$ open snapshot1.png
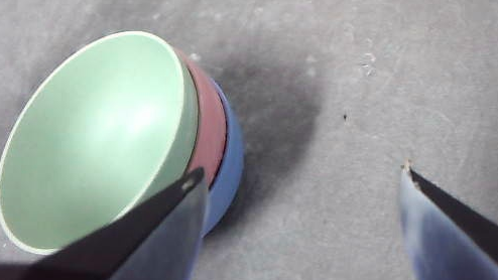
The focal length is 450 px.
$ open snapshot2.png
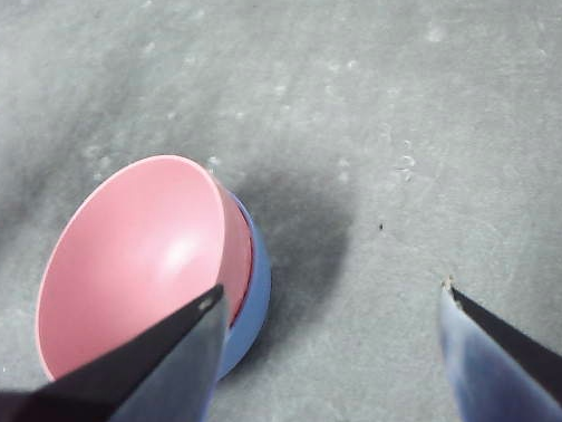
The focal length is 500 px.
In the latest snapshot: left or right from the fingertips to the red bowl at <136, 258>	left
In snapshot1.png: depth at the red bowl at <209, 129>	0.279 metres
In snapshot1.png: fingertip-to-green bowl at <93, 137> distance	0.272 metres
